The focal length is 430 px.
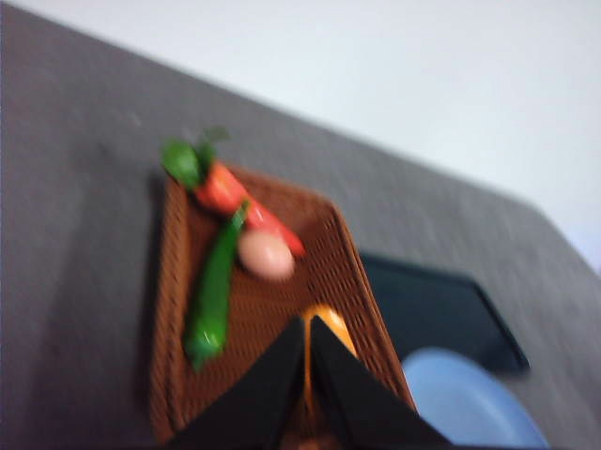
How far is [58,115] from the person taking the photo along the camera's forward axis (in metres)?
0.47

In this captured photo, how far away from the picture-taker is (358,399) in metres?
0.08

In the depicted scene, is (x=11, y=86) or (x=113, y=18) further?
(x=113, y=18)

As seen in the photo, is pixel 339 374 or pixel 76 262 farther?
pixel 76 262

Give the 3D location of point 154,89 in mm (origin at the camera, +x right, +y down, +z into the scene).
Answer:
(-218, -194, 609)

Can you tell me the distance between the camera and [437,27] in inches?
29.79

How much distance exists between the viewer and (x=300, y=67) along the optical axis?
0.75m

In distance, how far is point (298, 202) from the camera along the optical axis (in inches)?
18.98

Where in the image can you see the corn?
(334, 327)

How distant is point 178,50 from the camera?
26.95 inches

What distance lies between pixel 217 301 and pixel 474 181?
873 millimetres

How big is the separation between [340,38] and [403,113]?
21.5 centimetres

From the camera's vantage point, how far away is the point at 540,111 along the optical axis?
37.07 inches

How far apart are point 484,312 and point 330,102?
463mm

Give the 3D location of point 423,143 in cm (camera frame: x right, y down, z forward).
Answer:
(25.5, -18.0, 93.8)

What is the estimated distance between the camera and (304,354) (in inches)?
4.48

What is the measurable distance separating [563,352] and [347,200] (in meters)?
0.40

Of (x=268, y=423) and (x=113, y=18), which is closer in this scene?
(x=268, y=423)
